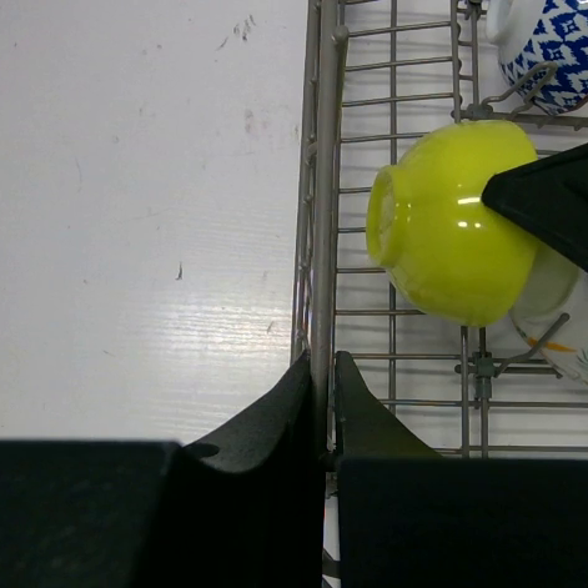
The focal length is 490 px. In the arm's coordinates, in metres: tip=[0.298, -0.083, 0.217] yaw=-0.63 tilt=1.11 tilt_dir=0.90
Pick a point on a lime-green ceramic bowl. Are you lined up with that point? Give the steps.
Lime-green ceramic bowl: pixel (452, 255)
Going straight down, the gripper lands at: (319, 391)
Offset right in the image ≈ 0.058 m
Offset up in the image ≈ 0.056 m
Image right, in the arm's axes = (cos(yaw), sin(yaw)) = (cos(-0.63), sin(-0.63)) = (0.808, -0.589)
Image up, in the arm's axes = (-sin(yaw), cos(yaw)) = (0.589, 0.808)
Move = offset right * image right + offset up * image up = 0.058 * (0.808, -0.589) + 0.056 * (0.589, 0.808) = (0.080, 0.011) m
New position = tip + move = (0.298, -0.083) + (0.080, 0.011) = (0.378, -0.072) m
Length of the move = sqrt(0.080^2 + 0.011^2) = 0.081 m
Lined up (within 0.02 m)? 0.081 >= 0.02, so no
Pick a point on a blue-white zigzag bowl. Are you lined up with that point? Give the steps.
Blue-white zigzag bowl: pixel (574, 34)
Going straight down, the gripper lands at: (319, 391)
Offset right in the image ≈ 0.139 m
Offset up in the image ≈ 0.196 m
Image right, in the arm's axes = (cos(yaw), sin(yaw)) = (cos(-0.63), sin(-0.63)) = (0.808, -0.589)
Image up, in the arm's axes = (-sin(yaw), cos(yaw)) = (0.589, 0.808)
Move = offset right * image right + offset up * image up = 0.139 * (0.808, -0.589) + 0.196 * (0.589, 0.808) = (0.228, 0.076) m
New position = tip + move = (0.298, -0.083) + (0.228, 0.076) = (0.526, -0.007) m
Length of the move = sqrt(0.228^2 + 0.076^2) = 0.240 m
Lined up (within 0.02 m)? 0.240 >= 0.02, so no
